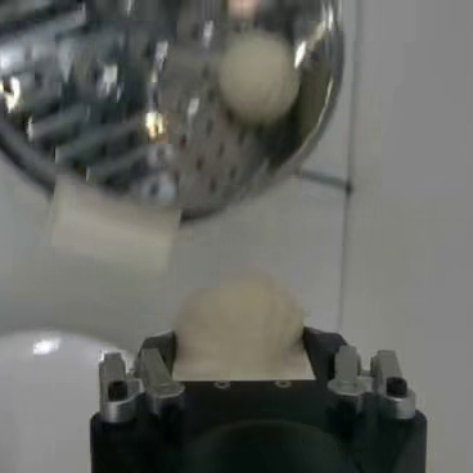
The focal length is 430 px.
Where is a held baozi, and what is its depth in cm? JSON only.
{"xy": [239, 325], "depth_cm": 22.0}
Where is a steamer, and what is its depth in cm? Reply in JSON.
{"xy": [131, 95], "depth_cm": 35.2}
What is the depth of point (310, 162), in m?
0.593
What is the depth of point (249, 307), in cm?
22.6
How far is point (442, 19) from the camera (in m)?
0.626
